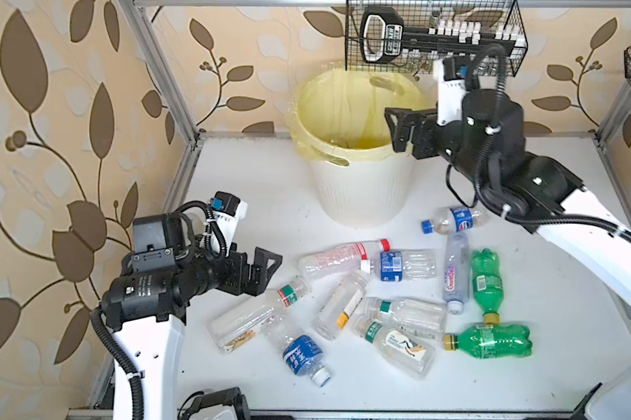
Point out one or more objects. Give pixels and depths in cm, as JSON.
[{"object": "clear bottle green neck band", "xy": [422, 319], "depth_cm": 87.7}]
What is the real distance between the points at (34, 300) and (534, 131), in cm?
118.6
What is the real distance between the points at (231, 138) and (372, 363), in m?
0.724
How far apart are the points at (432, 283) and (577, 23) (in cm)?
68.2
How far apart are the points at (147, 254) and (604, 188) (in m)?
1.059
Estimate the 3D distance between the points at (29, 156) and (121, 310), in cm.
39.0
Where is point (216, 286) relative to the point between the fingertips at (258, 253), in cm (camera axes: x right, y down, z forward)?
-3.1, 2.8, -11.2
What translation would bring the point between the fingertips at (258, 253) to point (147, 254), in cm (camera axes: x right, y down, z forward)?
-8.5, -3.3, -20.2
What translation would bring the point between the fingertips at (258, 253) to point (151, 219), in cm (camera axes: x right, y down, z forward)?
-8.1, -7.8, -19.9
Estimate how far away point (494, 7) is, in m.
0.929
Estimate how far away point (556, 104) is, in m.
1.178
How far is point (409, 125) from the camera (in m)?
0.612
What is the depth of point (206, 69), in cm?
109.6
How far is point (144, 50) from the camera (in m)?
1.016
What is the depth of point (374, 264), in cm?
92.5
